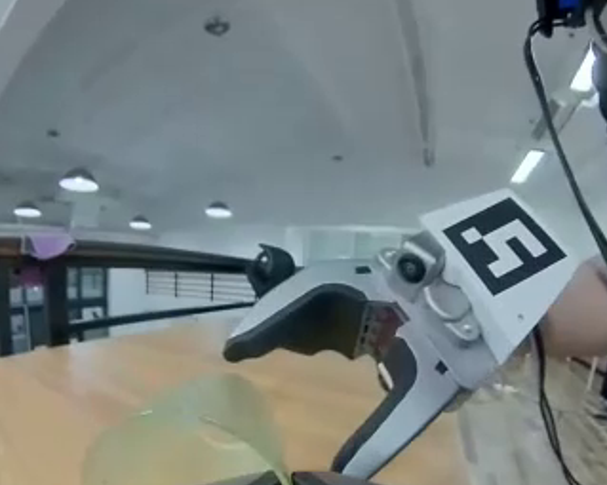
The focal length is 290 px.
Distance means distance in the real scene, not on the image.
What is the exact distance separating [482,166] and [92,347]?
595.0 centimetres

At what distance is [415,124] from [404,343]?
4.682 metres

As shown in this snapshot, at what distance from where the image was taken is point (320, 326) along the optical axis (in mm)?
200

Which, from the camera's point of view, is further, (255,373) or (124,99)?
(124,99)

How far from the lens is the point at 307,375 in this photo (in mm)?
497

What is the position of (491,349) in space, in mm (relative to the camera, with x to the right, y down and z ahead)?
(103, 51, 134)

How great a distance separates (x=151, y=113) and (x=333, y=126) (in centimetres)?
252.9

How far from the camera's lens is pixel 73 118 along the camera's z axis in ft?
10.888

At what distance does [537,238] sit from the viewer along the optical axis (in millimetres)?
148

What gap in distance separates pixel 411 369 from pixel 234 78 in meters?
3.842

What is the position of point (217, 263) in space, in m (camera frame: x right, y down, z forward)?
(-0.382, 0.084, 1.262)

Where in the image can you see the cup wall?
[191, 430]

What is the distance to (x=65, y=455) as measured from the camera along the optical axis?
17.1 cm

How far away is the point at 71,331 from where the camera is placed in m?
0.646

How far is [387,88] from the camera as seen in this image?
11.483 feet

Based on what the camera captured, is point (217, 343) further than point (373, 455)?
Yes

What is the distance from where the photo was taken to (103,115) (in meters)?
3.446

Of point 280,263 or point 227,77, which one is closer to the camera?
point 280,263
